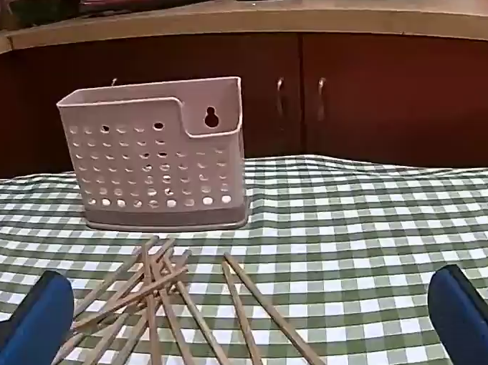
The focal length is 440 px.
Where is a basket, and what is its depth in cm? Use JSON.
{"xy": [159, 159], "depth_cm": 42.4}
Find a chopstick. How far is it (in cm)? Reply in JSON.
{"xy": [243, 318], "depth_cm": 32.7}
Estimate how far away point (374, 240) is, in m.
0.411
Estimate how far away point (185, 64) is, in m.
0.802
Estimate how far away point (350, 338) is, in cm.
29.9
